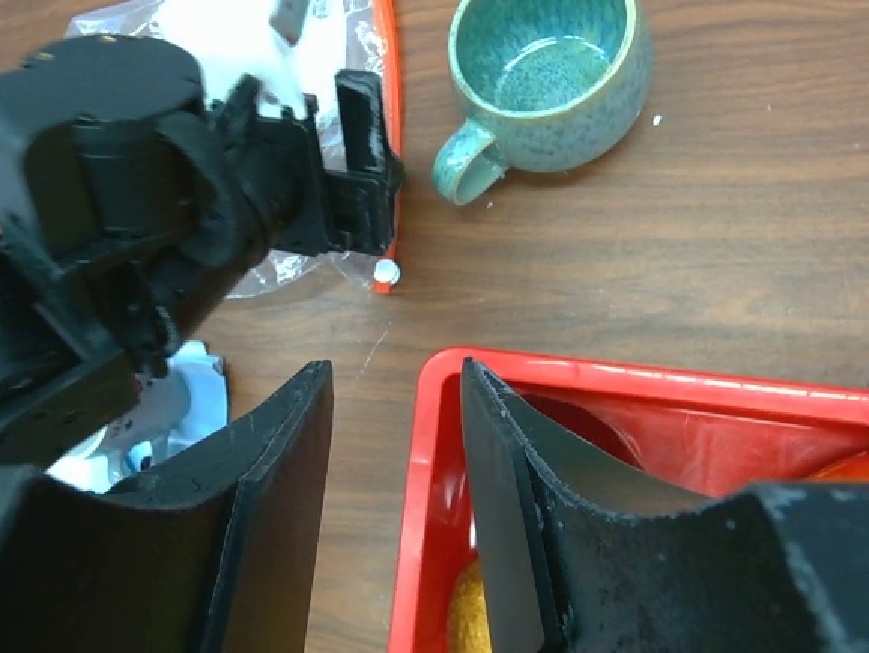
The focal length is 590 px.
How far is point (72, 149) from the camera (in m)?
0.172
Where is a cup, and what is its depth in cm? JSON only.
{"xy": [549, 36], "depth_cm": 36.0}
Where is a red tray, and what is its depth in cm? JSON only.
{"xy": [710, 434], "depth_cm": 31.6}
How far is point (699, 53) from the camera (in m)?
0.341
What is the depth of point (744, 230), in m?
0.323
